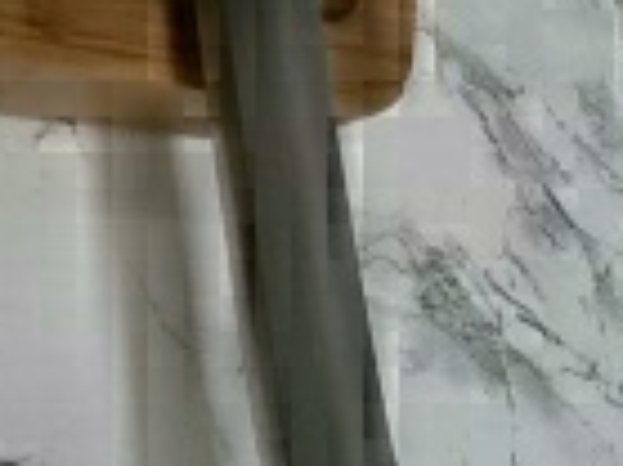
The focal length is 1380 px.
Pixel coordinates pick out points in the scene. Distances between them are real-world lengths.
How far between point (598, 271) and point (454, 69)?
0.058m

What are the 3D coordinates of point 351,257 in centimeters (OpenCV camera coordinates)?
(0.5, 0.3, 17.6)

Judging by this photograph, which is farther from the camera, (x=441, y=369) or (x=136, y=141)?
(x=441, y=369)

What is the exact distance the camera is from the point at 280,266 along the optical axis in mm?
171

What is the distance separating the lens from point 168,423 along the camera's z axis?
7.82 inches

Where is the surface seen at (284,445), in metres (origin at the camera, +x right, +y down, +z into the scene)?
(-0.003, 0.026, 0.170)

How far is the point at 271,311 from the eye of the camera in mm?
170

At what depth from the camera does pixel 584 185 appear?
304 mm

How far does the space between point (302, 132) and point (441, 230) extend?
91 millimetres

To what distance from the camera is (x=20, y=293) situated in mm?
183

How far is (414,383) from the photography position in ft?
0.804

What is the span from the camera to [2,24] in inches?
6.43

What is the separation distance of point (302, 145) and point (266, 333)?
0.024 metres

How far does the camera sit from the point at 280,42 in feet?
0.572

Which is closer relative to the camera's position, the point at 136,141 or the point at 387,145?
the point at 136,141

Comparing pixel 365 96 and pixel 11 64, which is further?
pixel 365 96

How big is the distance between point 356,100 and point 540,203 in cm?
8.5

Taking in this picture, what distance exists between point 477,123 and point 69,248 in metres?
0.112

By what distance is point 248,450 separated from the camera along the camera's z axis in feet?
0.690

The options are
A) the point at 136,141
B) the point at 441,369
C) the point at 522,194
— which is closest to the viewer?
the point at 136,141

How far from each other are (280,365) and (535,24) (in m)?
0.155

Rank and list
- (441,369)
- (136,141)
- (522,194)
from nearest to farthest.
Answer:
(136,141) → (441,369) → (522,194)

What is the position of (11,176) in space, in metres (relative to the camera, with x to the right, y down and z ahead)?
(-0.041, -0.008, 0.185)
